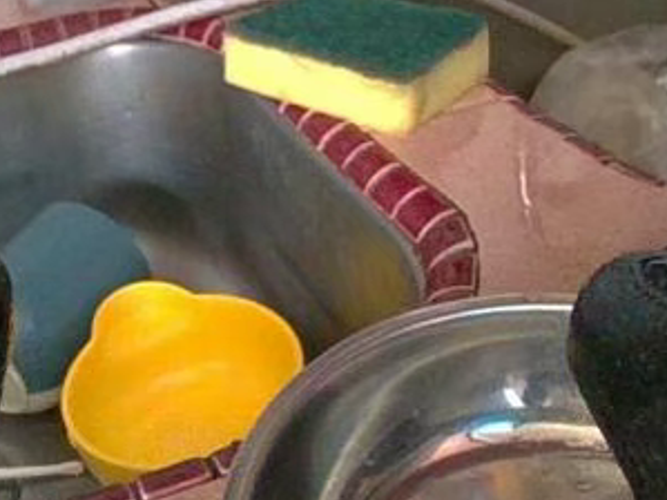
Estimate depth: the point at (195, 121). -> Around 19.8in.
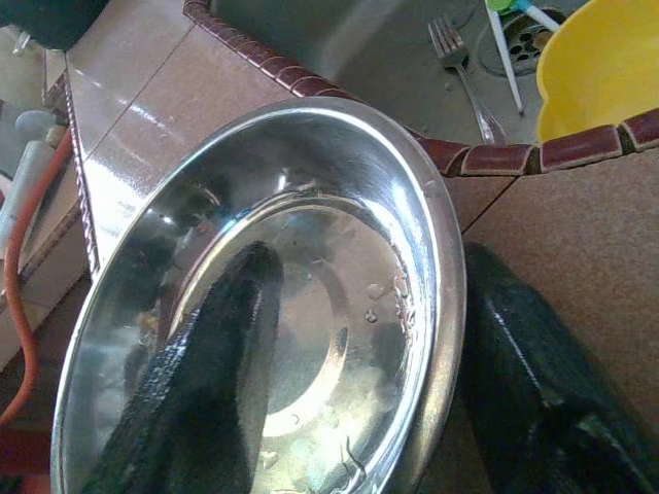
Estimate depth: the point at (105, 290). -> Around 6.7in.
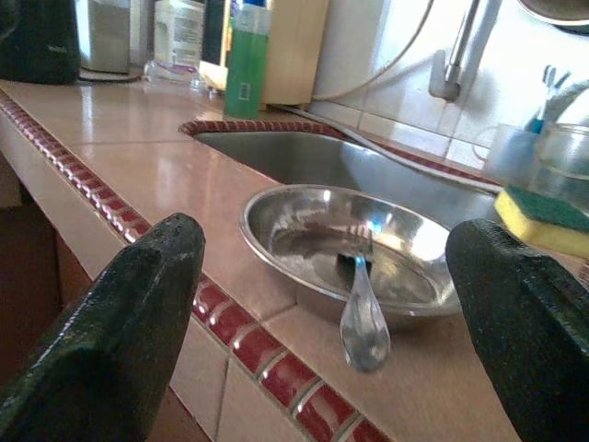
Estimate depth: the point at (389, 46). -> Around 27.5in.
